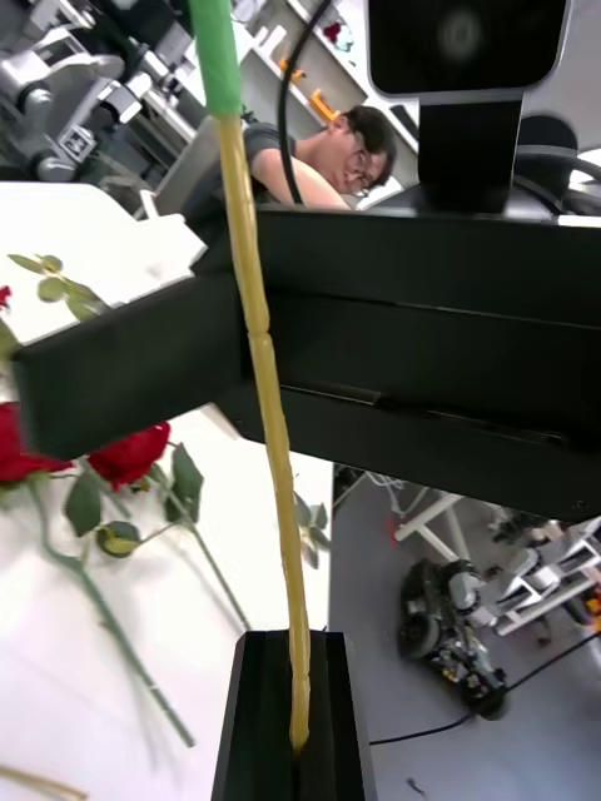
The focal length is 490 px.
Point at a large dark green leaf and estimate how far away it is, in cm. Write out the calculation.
Pixel: (82, 507)
Edge pixels: (82, 472), (82, 535)
Span in pixels = 535 - 472 = 63 px
Real span: about 5.1 cm
Distance = focal length * real span / span in pixels = 490 * 5.1 / 63 = 39.7 cm
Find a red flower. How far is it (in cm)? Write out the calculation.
Pixel: (134, 457)
Edge pixels: (101, 473), (166, 442)
Span in pixels = sqrt((166 - 101)^2 + (473 - 442)^2) = 72 px
Real span: about 7.0 cm
Distance = focal length * real span / span in pixels = 490 * 7.0 / 72 = 47.6 cm
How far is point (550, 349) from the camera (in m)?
0.10
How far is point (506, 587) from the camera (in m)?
2.23
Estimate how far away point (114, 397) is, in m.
0.09
